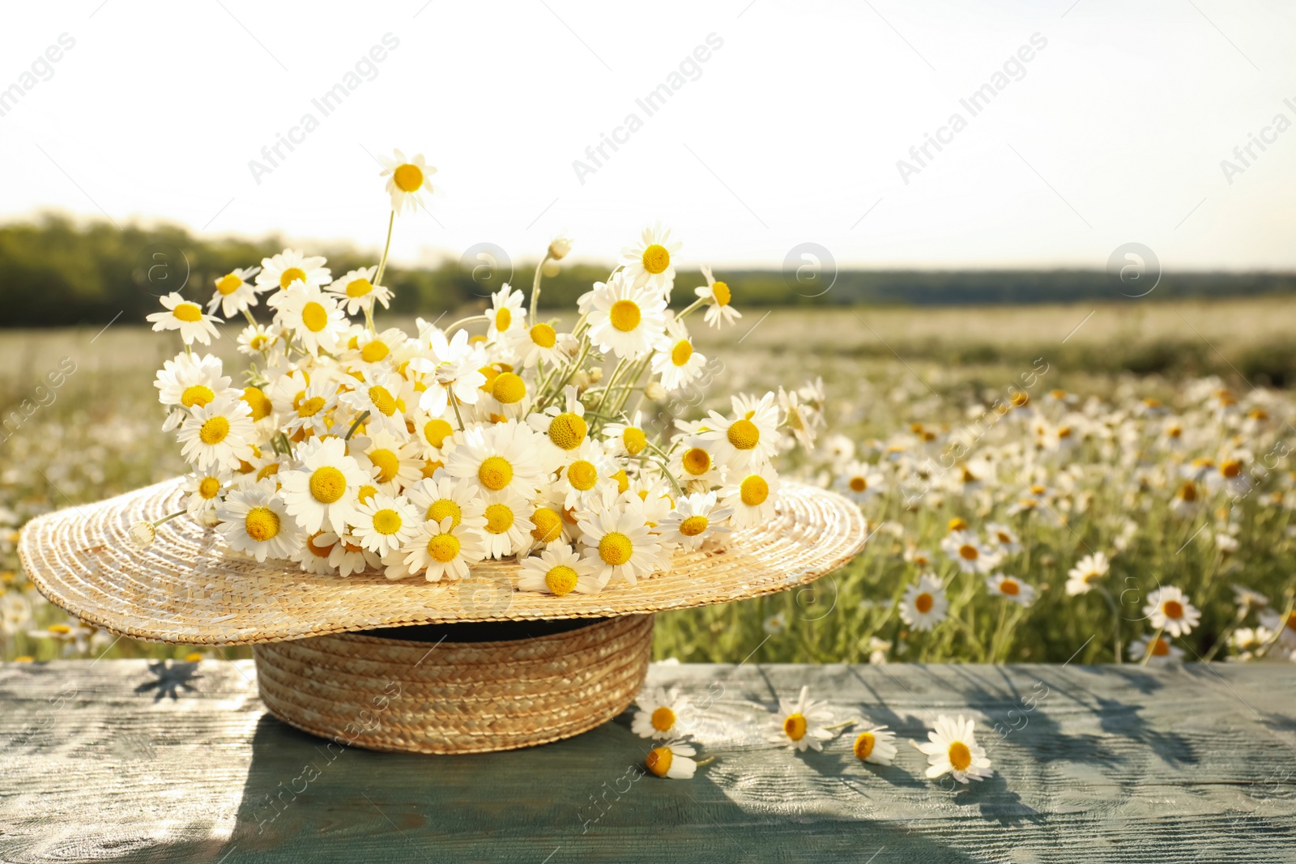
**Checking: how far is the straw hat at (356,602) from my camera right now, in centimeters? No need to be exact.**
55 cm

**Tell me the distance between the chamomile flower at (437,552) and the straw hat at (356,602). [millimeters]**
42 mm

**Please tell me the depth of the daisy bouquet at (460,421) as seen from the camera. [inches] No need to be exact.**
23 in

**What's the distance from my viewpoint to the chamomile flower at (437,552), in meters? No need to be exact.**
0.57 m

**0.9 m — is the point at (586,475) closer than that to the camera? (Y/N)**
Y

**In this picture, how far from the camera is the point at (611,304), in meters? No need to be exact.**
0.60 m

